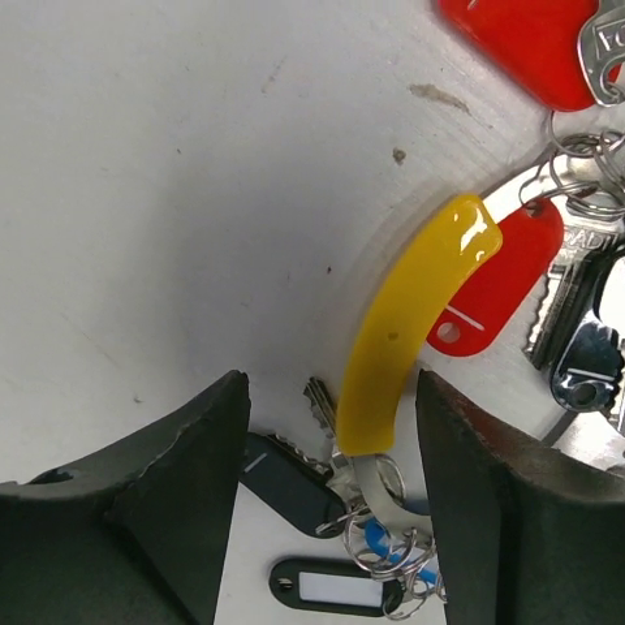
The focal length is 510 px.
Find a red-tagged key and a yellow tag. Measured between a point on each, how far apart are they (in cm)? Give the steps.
Red-tagged key: pixel (479, 311), depth ≈ 13.8 cm
Yellow tag: pixel (461, 237), depth ≈ 12.6 cm
Offset across the image ≈ 2.0 cm
Depth offset = 13.8 − 12.6 = 1.2 cm
Straight-line distance = √(offset across the image² + depth offset²) = √(2.0² + 1.2²) = 2.3 cm
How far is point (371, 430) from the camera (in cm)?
14.9
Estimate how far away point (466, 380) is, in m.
0.151
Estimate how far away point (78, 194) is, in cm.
14.1
